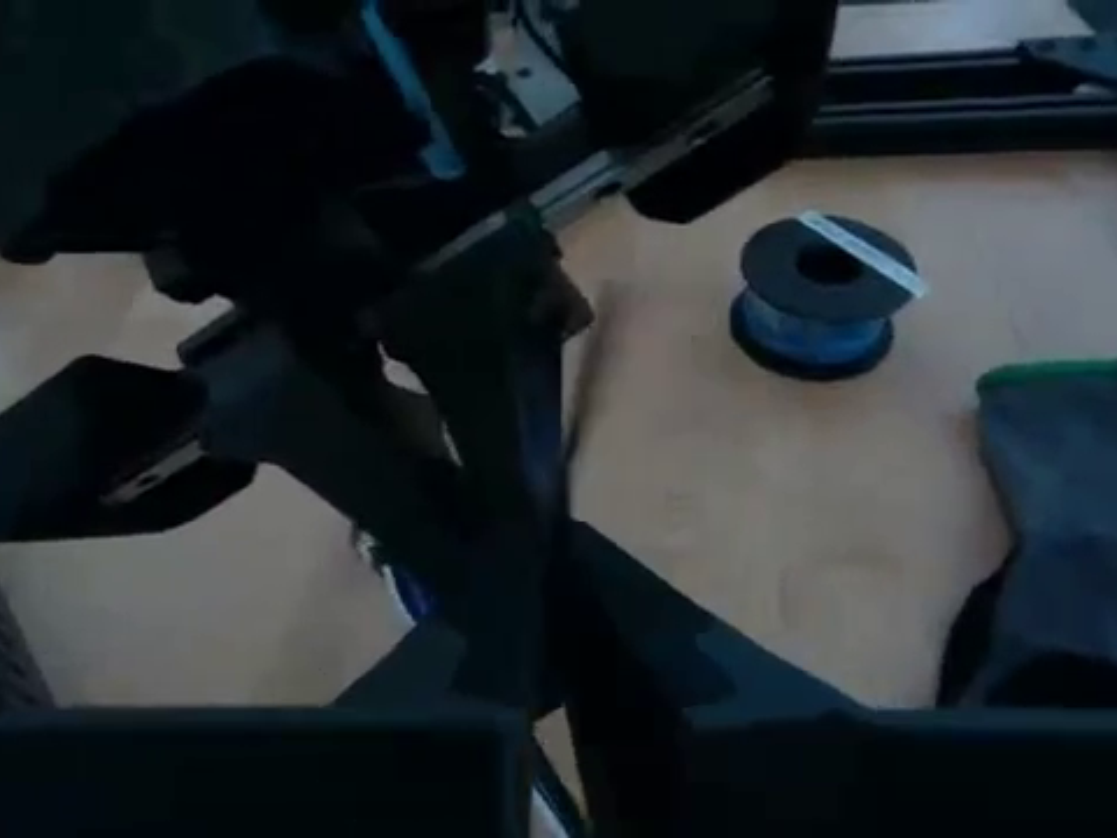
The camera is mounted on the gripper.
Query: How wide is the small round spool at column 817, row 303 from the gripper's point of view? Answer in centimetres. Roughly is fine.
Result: Around 7 cm
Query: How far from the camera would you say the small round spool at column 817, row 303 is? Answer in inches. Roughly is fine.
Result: Around 12 in
